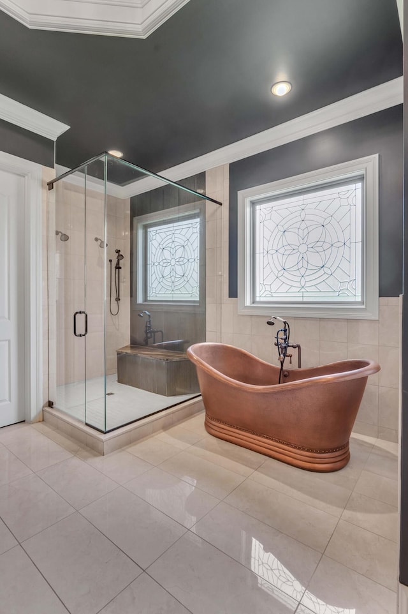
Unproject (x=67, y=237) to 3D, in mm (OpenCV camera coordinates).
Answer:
(-1322, -675, 2834)

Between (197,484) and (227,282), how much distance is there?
2020mm

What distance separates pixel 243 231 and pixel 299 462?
218 centimetres

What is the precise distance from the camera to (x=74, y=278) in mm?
2766

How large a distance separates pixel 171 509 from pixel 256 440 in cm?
83

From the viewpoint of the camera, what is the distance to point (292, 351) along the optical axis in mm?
2768

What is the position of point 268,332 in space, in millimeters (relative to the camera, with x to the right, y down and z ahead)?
(640, 258, 2930)

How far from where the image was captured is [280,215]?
117 inches

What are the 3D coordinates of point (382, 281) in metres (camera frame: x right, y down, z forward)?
(1.41, -0.20, 2.32)

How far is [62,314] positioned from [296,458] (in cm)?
237

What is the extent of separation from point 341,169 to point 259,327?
1.58m

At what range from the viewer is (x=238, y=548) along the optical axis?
4.31 feet

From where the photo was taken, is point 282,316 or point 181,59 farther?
point 282,316

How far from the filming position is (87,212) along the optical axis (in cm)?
264

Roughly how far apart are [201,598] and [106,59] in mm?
2999

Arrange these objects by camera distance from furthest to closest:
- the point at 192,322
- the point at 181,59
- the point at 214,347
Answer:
the point at 192,322, the point at 214,347, the point at 181,59

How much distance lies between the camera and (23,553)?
1.29m

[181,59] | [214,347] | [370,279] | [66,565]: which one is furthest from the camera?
[214,347]

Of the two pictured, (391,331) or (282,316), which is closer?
(391,331)

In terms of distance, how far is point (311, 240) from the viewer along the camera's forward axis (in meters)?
2.77

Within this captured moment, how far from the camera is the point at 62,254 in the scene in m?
2.83

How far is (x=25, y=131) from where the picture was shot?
262 cm

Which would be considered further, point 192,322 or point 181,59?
point 192,322
